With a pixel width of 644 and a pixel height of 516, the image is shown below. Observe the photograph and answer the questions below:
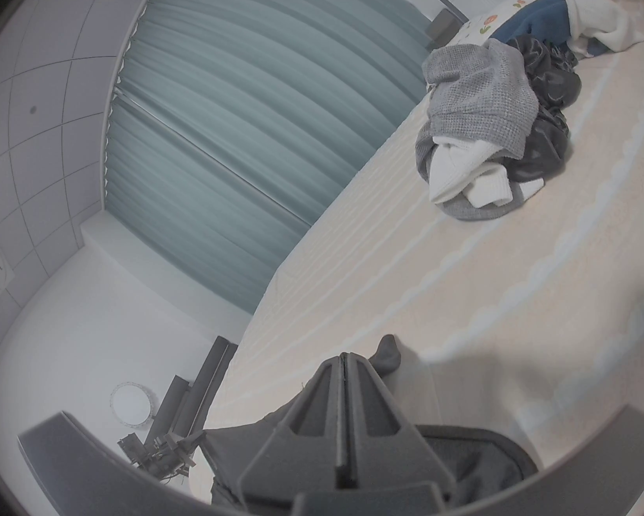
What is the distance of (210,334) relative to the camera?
219.2 centimetres

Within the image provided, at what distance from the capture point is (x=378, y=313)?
0.802ft

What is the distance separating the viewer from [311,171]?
1.429 metres

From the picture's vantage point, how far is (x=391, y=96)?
41.33 inches

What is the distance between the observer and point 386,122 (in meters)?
1.145

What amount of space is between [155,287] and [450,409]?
2824mm

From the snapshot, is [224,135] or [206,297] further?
[206,297]

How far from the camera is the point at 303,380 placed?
0.982 feet

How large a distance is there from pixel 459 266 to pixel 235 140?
5.582ft

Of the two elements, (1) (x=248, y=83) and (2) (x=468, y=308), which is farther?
(1) (x=248, y=83)

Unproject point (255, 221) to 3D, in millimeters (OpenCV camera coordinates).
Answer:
(-599, -320, 1772)

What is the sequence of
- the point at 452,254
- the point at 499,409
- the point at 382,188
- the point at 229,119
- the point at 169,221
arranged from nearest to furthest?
1. the point at 499,409
2. the point at 452,254
3. the point at 382,188
4. the point at 229,119
5. the point at 169,221

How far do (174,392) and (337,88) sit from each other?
2.966 meters

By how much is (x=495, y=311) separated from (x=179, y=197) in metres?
2.259

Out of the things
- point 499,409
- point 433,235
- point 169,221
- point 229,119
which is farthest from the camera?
point 169,221

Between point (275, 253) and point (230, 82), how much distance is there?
1.471 metres

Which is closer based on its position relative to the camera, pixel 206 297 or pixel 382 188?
pixel 382 188

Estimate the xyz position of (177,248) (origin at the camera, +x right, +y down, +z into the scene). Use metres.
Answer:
(-1.672, -0.105, 2.077)

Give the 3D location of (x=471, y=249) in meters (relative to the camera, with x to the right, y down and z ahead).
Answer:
(0.145, -0.008, 0.167)

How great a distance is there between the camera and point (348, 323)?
293 mm

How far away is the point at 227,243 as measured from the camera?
196.2 centimetres

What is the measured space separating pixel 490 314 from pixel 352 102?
1.453 m

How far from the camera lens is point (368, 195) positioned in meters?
0.609
